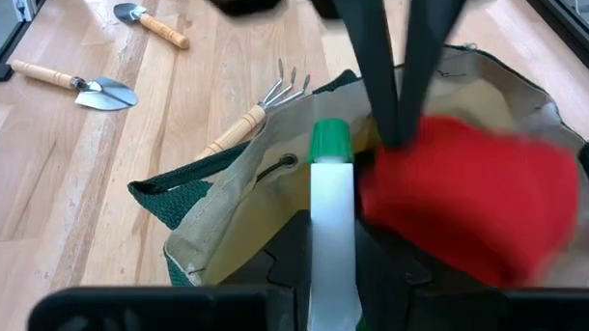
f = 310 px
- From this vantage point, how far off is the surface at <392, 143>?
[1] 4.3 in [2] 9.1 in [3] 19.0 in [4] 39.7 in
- 1
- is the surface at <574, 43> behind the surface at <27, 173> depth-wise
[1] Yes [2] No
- 1
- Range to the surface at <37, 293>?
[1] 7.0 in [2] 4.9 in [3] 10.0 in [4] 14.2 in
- 3
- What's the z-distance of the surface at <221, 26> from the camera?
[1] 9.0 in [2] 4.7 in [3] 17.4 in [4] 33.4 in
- 3
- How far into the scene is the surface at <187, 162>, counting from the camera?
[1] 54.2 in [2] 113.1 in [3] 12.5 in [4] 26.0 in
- 3
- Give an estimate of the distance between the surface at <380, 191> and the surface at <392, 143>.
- 0.8 in.
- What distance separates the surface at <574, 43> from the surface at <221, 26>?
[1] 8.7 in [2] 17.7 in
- 2
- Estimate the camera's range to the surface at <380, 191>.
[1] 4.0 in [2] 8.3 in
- 1
